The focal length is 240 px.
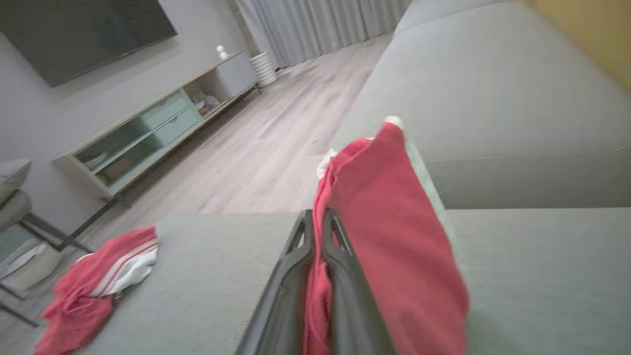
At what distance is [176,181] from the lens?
1.804 meters

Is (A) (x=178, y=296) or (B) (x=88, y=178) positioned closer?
(A) (x=178, y=296)

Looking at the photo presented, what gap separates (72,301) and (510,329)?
51.0 centimetres

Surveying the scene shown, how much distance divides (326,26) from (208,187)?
2.776 metres

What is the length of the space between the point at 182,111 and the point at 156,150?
398 mm

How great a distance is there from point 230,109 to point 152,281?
2.916 m

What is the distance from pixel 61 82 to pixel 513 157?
8.082 ft

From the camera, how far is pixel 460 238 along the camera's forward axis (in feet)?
0.842

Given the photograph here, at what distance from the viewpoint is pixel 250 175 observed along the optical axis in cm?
142.5

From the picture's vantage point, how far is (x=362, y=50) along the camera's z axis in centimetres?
268.7

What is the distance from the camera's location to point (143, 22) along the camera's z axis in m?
1.996

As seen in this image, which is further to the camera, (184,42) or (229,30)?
(229,30)

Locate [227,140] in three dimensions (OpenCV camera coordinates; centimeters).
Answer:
(-74.8, -48.7, 206.7)

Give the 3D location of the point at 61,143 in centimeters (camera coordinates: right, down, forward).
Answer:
(-179.5, -38.4, 163.8)

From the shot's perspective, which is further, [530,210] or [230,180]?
[230,180]

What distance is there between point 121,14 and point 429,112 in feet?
8.519

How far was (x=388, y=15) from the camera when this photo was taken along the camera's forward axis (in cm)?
279.6

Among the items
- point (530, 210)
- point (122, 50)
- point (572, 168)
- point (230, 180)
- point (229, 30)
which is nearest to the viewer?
point (530, 210)

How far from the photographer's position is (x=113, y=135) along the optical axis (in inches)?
73.47

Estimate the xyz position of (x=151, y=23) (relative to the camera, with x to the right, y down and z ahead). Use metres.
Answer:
(-1.443, -1.526, 2.055)

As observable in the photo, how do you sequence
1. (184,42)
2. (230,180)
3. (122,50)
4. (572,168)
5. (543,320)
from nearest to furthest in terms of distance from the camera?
(543,320) → (572,168) → (230,180) → (122,50) → (184,42)

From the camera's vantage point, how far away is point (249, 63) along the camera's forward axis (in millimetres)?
2701

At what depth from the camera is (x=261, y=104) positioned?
99.28 inches
